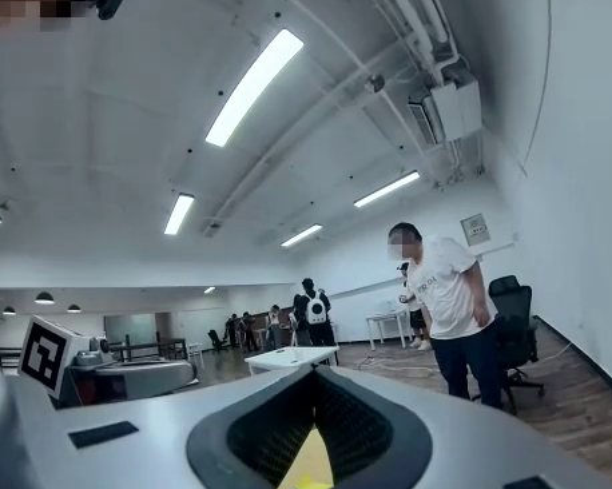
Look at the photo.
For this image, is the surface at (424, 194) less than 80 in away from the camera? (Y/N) N
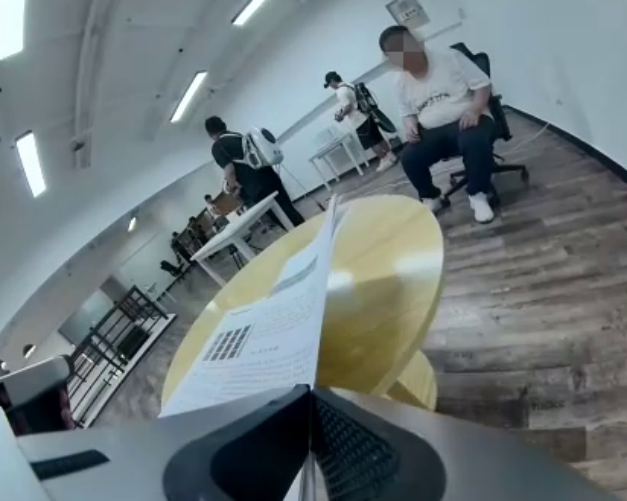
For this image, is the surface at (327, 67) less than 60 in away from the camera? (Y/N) N
